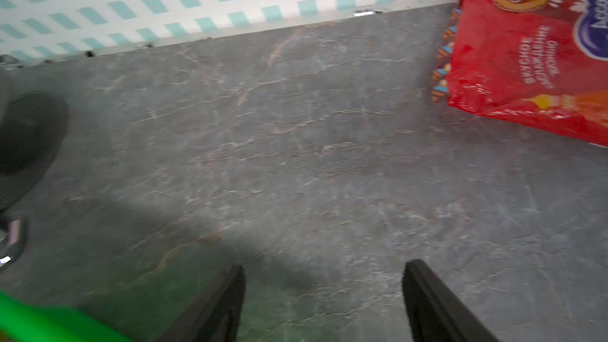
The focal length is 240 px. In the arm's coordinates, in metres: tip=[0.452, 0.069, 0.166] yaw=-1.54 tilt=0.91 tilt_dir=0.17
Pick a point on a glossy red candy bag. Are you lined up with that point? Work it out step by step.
Glossy red candy bag: pixel (561, 52)
Spot straight below the gripper: (352, 272)
Gap right in the image ≈ 0.214 m
Gap up in the image ≈ 0.183 m
Image right, in the arm's axes = (cos(yaw), sin(yaw)) = (cos(-1.54), sin(-1.54)) = (0.031, -1.000)
Image up, in the arm's axes = (-sin(yaw), cos(yaw)) = (1.000, 0.031)
Move = gap right × image right + gap up × image up = 0.214 × (0.031, -1.000) + 0.183 × (1.000, 0.031) = (0.190, -0.208) m
Goal = tip + move = (0.452, 0.069) + (0.190, -0.208) = (0.642, -0.139) m
Distance to move = √(0.190² + (-0.208)²) = 0.282 m
Lined up (within 0.02 m)? 0.282 ≥ 0.02, so no
